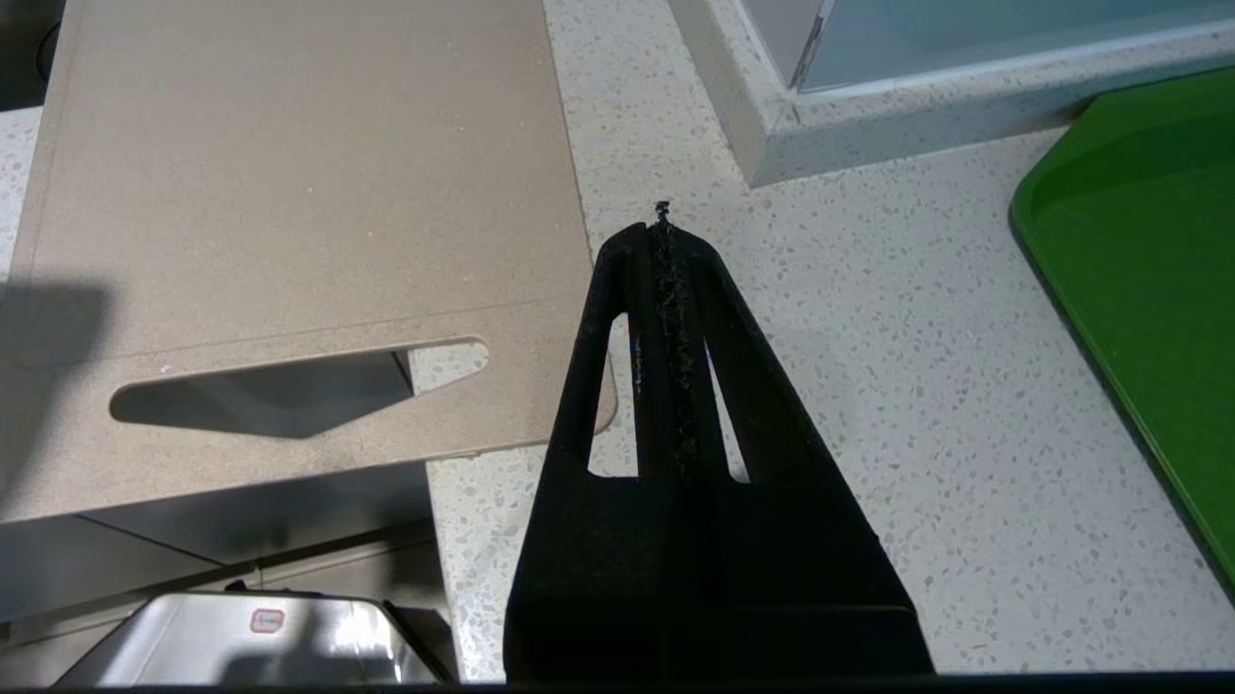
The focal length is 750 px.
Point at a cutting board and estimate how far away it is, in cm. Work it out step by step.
Position in the image: (304, 205)
Opposite edges: (25, 201), (571, 165)
Apparent size = √((571 − 25)² + (201 − 165)²) = 547 px
True size ≈ 25.1 cm
Depth = focal length × true size / apparent size = 750 × 25.1 / 547 = 34.4 cm
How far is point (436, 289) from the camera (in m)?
0.320
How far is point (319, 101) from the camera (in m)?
0.369
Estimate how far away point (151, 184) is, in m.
0.346
